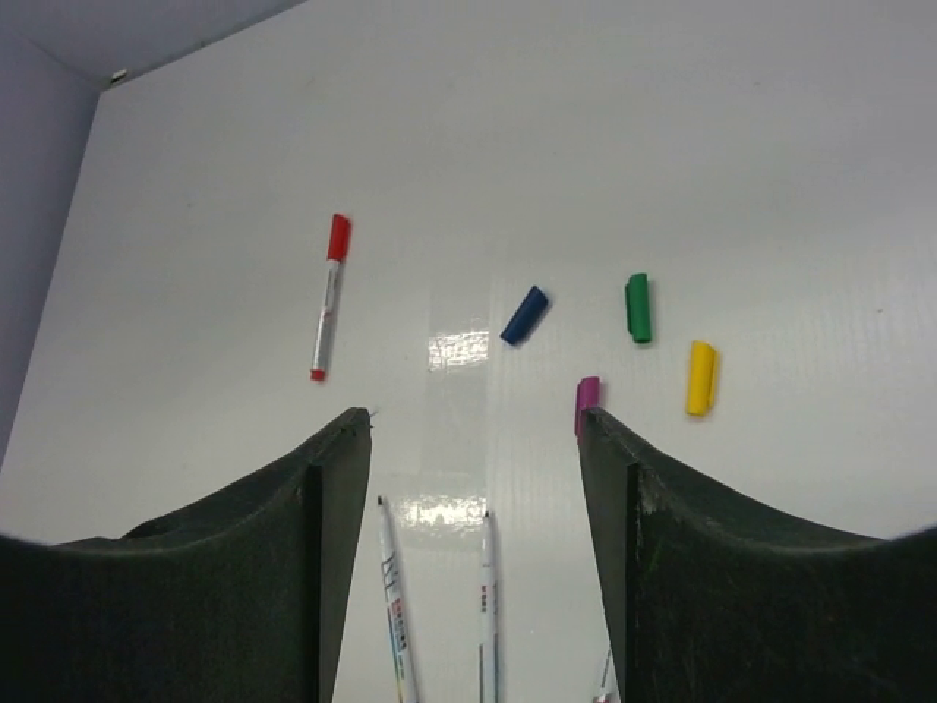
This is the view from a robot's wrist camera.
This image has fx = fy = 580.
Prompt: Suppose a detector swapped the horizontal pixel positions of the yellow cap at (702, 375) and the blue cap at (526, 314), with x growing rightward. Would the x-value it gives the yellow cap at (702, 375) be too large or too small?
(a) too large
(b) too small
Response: (b)

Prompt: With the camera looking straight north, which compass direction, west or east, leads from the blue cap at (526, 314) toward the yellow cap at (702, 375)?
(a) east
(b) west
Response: (a)

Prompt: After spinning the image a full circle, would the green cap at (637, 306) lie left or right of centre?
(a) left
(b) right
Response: (b)

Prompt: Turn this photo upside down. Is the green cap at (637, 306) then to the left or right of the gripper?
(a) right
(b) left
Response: (b)

